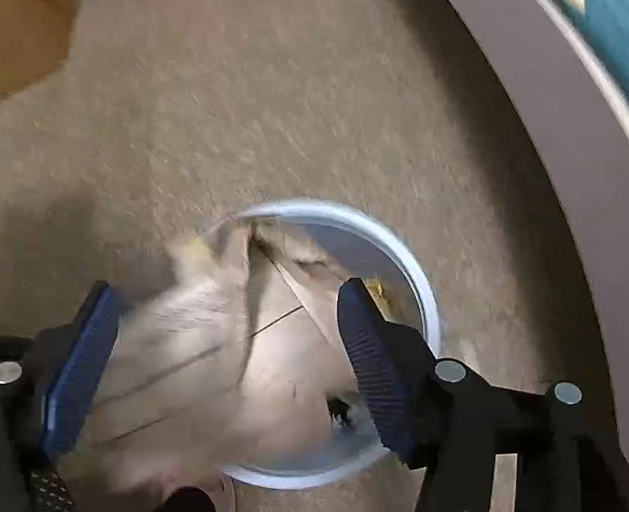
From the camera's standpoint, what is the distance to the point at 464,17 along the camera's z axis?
40.1cm

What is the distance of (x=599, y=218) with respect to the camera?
0.273 meters

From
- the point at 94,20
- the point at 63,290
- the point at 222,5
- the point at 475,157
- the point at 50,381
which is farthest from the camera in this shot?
the point at 94,20

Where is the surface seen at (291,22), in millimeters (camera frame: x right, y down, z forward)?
(-34, -473, 797)

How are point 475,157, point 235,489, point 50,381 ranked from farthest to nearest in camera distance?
point 475,157 > point 235,489 > point 50,381

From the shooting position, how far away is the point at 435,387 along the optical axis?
0.085m

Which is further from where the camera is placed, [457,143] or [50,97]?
[50,97]

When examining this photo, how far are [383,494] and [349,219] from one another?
0.406 meters

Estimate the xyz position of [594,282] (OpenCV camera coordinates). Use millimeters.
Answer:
(230, 32, 300)

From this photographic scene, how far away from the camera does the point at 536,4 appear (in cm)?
25.2

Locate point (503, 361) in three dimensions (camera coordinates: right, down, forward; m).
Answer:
(0.268, 0.154, 0.555)

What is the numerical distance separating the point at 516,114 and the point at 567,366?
1.325ft

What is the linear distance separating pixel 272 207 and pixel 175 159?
0.436 metres

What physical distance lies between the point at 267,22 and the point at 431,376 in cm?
89.2

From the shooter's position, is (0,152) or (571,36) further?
(0,152)

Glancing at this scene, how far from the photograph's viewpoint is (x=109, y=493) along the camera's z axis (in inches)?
23.30

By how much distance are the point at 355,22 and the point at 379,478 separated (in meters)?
0.793

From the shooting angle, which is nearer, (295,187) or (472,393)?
(472,393)

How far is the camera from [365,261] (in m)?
0.436

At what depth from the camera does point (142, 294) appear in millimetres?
682

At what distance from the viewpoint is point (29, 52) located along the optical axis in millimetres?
834

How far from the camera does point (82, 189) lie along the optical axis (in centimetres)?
77.1

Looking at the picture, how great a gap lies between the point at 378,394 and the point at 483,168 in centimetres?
61.7
